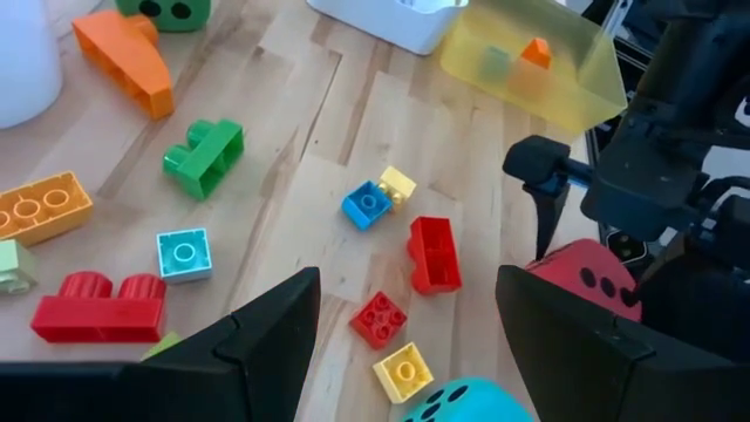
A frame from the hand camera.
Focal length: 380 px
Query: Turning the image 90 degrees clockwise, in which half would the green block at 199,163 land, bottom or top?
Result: top
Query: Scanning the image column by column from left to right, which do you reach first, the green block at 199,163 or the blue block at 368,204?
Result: the green block
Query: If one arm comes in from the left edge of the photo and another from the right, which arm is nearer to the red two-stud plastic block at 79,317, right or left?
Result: left
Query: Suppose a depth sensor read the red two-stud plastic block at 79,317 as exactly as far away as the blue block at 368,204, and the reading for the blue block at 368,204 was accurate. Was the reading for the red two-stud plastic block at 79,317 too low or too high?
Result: too high
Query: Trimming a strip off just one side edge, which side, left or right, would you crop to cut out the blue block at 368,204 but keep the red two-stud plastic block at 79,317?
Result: right
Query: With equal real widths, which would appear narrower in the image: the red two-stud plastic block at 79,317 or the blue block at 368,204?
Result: the blue block
